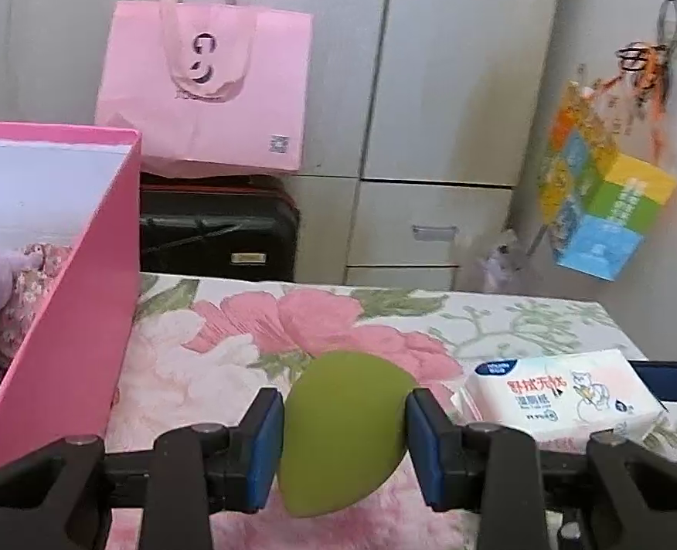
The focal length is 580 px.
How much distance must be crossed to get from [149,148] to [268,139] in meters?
0.178

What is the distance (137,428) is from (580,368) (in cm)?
20.7

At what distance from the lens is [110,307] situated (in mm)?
261

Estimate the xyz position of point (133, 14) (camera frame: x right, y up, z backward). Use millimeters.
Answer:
(-317, 401, -787)

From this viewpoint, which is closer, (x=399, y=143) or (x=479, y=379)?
(x=479, y=379)

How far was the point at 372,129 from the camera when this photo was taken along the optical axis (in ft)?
3.408

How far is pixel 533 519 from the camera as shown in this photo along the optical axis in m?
0.071

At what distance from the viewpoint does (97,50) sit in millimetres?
851

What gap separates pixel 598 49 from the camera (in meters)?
0.908

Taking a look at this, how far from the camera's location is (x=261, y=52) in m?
0.826

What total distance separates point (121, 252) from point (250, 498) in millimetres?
214

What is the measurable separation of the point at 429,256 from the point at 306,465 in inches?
42.55

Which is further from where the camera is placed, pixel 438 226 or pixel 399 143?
pixel 438 226

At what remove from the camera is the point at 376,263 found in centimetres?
118.6

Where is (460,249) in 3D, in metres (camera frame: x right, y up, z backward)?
(0.260, 0.054, -1.219)

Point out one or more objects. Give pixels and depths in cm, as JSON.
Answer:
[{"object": "green sponge", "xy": [341, 432], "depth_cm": 15.2}, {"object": "floral bedspread", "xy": [210, 347], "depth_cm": 33.0}]

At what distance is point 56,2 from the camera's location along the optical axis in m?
0.792

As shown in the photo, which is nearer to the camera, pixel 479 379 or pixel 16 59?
pixel 479 379
